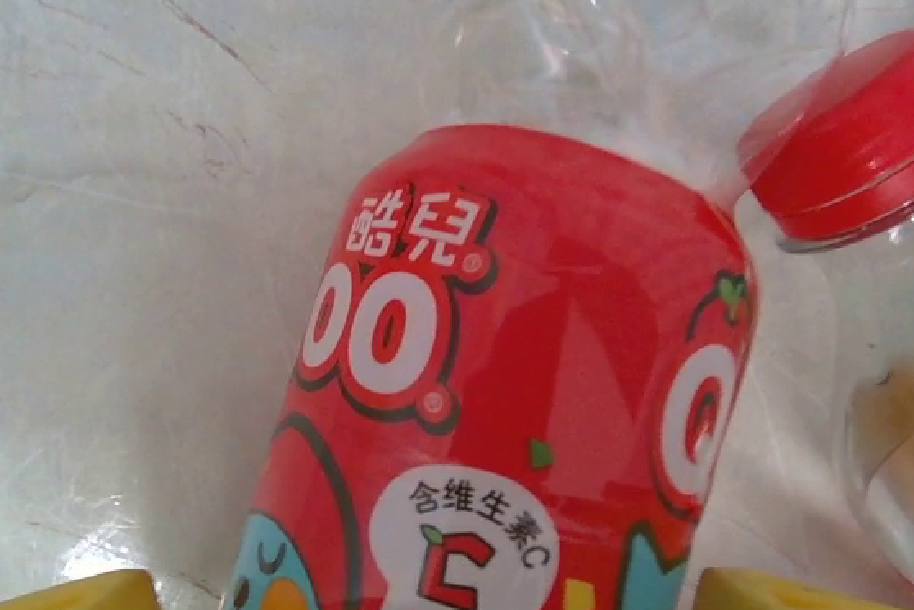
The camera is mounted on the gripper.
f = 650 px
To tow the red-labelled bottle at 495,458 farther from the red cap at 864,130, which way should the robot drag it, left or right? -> left
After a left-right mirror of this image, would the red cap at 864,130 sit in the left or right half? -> left
